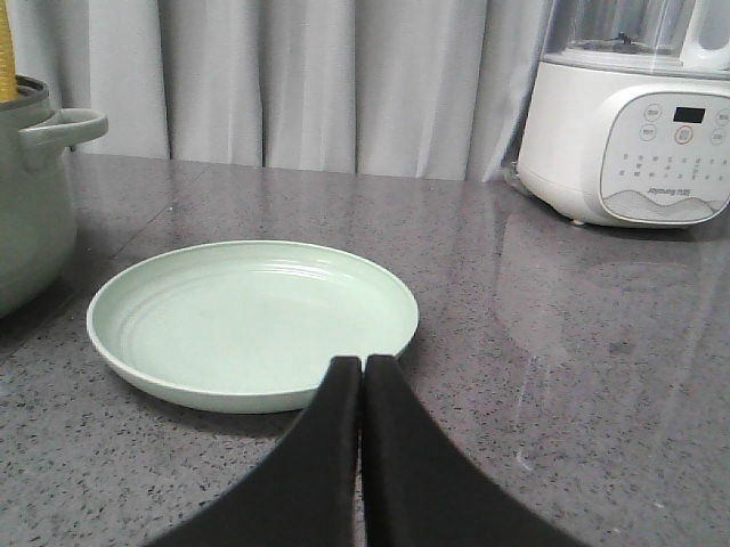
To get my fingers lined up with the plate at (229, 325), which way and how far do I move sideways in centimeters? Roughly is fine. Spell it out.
left eight centimetres

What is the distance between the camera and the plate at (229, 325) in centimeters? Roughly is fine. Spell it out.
thirty-six centimetres

